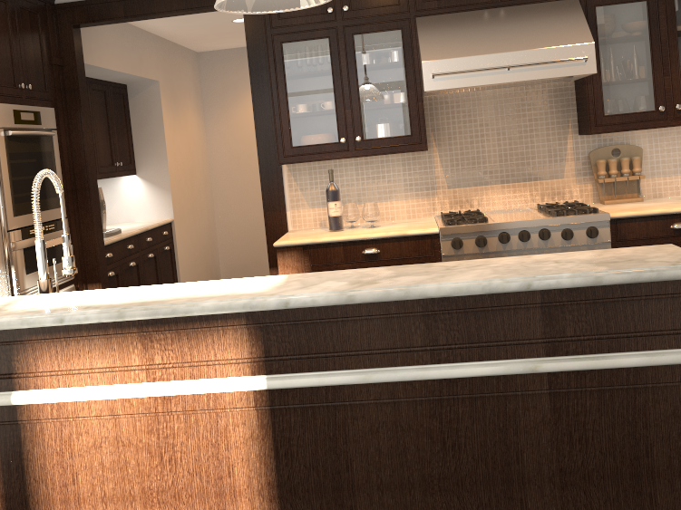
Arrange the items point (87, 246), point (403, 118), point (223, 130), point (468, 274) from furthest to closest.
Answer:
point (223, 130)
point (87, 246)
point (403, 118)
point (468, 274)

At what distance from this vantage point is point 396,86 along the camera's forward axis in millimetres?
4711

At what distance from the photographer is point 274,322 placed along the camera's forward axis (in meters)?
1.86

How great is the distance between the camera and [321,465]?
191 cm

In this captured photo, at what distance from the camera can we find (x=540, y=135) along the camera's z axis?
497cm

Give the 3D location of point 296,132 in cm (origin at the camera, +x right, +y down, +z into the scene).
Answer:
(-27, -74, 480)

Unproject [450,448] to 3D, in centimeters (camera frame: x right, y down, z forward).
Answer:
(25, 44, 188)

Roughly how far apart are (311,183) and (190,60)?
12.4 feet

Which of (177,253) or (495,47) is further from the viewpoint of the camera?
(177,253)

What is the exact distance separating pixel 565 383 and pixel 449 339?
0.88ft

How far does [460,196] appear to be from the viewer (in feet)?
16.6

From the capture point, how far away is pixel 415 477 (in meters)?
1.90

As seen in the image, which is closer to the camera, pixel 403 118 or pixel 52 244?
pixel 52 244

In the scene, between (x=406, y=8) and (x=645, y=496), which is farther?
(x=406, y=8)

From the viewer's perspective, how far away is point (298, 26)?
185 inches

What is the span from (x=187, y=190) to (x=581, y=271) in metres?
6.35

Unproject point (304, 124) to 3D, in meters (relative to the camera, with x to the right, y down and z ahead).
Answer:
(-0.22, -0.79, 4.79)

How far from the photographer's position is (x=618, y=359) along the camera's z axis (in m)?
1.79

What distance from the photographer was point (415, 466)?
1892mm

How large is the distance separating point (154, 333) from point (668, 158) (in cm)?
398

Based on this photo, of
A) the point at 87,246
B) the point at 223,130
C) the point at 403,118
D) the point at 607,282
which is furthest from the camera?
the point at 223,130

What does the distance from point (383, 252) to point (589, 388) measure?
109 inches

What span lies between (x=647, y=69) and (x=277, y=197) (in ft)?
7.70
